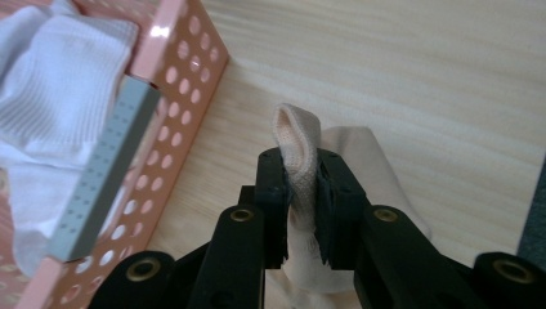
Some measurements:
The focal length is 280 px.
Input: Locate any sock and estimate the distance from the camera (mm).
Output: (299, 160), 96 mm
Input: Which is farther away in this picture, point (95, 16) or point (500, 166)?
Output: Point (95, 16)
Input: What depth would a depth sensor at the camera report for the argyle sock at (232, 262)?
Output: No argyle sock in view, so I can't say.
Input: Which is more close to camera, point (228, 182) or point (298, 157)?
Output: Point (298, 157)
